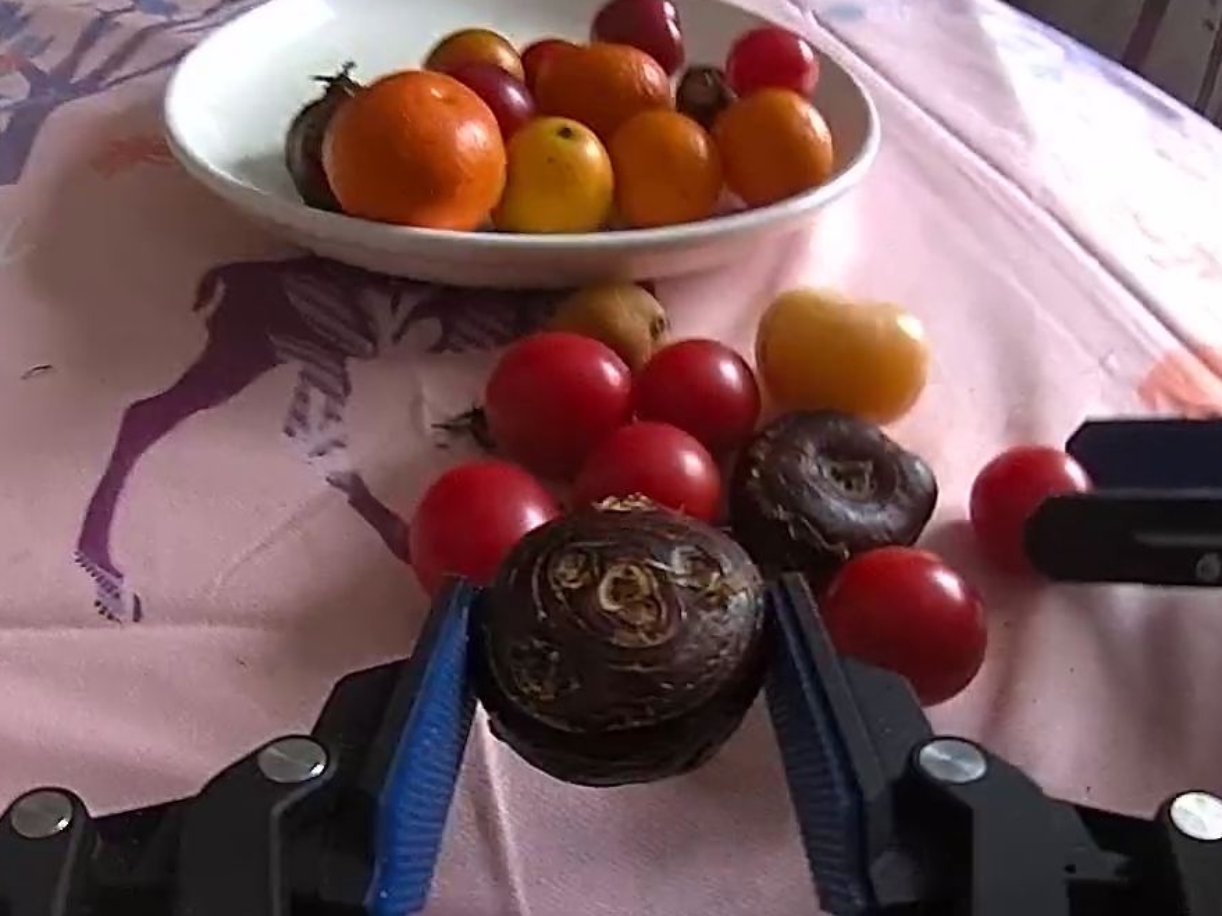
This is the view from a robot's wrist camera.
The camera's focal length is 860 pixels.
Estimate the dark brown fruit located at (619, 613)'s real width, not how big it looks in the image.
About 3.6 cm
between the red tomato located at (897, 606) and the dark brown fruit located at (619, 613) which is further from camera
The red tomato
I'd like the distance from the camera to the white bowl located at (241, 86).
About 28.9 cm
